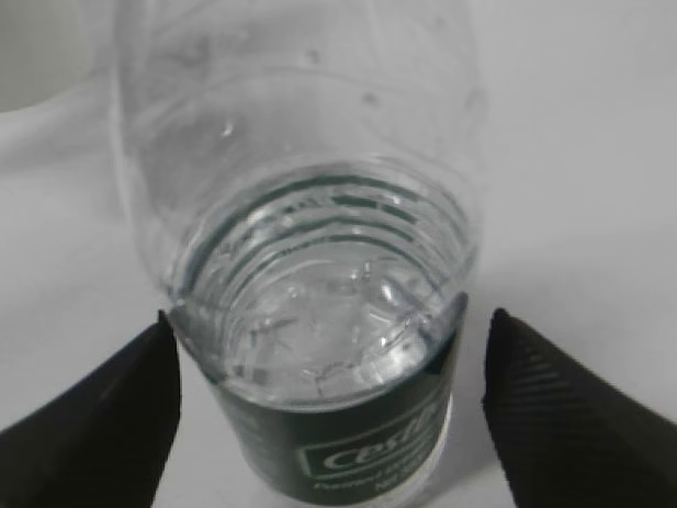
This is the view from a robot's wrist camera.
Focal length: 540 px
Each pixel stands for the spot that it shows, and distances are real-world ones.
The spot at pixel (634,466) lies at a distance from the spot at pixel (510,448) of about 0.042 m.
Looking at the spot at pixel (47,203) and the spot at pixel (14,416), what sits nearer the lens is the spot at pixel (14,416).
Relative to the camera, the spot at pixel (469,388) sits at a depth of 0.194 m.
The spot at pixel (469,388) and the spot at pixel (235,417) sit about 0.103 m from each other.
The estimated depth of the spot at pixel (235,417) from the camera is 0.118 m.
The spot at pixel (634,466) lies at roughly 0.067 m from the camera.
